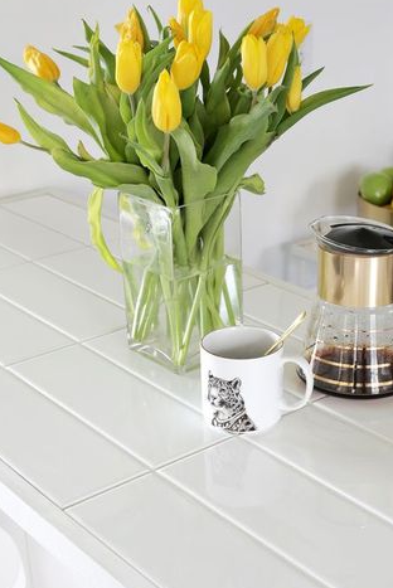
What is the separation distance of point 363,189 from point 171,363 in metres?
1.36

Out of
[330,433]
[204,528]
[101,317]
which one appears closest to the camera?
[204,528]

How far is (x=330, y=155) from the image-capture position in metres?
2.50

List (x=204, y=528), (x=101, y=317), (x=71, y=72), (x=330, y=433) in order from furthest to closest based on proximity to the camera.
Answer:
(x=71, y=72) > (x=101, y=317) > (x=330, y=433) > (x=204, y=528)

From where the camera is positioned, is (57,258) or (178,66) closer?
(178,66)

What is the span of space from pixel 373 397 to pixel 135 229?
0.34 metres

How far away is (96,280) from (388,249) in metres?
0.58

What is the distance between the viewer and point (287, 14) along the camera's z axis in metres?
2.27

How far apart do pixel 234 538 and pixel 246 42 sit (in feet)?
1.64

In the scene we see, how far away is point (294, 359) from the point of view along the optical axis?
107 cm

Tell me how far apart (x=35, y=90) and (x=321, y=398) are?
0.47m

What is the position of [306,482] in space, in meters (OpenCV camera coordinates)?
(0.11, 0.19, 0.97)

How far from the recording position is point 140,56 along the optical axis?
103 centimetres

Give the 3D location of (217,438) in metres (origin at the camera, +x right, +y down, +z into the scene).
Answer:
(0.02, 0.15, 1.06)

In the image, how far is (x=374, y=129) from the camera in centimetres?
256

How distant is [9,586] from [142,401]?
0.88 feet

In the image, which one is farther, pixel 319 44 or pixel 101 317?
pixel 319 44

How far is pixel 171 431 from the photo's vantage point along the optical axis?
3.53 ft

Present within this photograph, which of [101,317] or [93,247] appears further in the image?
[93,247]

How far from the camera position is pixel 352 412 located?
3.62 ft

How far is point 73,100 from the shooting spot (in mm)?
1120

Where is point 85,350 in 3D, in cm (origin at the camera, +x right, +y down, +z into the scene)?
(-14, 7, 128)

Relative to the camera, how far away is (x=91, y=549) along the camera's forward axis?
2.87 feet
